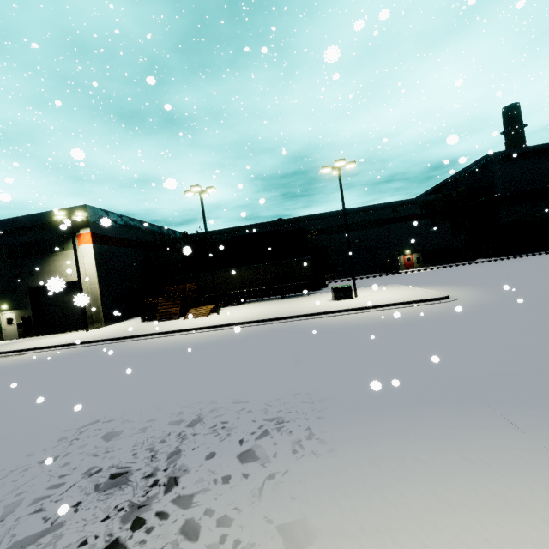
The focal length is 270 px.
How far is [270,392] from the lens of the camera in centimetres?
700

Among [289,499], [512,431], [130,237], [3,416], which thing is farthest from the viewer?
[130,237]

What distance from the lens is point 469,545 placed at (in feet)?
9.15

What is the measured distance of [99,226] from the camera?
1016 inches

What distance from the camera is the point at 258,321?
1661 centimetres

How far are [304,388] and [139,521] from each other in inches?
165

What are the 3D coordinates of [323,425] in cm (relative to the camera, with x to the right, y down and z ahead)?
(94, 288, 525)

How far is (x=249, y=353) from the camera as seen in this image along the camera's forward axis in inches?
421

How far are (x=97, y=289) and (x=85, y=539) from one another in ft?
81.1

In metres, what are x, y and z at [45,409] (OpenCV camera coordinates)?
(-6.68, 3.93, 7.99)

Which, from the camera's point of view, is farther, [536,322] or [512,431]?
[536,322]

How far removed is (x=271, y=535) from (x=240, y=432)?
7.43 feet

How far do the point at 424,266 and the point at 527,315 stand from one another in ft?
115

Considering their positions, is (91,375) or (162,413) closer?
(162,413)

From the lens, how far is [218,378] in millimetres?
8500

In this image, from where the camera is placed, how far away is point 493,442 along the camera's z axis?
417 cm

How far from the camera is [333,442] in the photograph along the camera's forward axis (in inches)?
186

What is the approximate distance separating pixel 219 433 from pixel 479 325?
9.96 meters

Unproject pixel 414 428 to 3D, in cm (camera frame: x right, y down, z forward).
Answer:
(243, 267, 476)

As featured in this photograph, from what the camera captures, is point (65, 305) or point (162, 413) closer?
point (162, 413)

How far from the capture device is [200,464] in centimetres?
461

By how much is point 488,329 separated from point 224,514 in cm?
1011

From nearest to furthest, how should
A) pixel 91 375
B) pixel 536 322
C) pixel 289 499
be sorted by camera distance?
pixel 289 499 < pixel 536 322 < pixel 91 375
